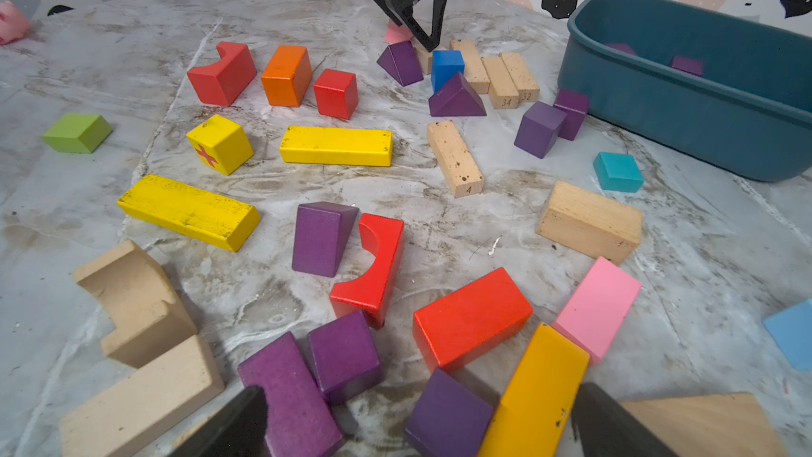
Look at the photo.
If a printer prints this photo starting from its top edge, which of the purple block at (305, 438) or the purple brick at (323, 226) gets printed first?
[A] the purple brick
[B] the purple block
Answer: [A]
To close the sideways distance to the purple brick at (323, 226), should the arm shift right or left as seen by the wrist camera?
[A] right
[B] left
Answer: [B]
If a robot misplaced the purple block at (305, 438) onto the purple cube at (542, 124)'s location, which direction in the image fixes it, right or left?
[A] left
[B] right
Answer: [A]
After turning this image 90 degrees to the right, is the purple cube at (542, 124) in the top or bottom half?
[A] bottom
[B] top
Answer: [A]
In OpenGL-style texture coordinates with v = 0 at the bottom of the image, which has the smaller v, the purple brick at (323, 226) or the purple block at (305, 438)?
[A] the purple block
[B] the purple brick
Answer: [A]
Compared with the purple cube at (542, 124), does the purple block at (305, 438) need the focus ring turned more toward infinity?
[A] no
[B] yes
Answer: [A]
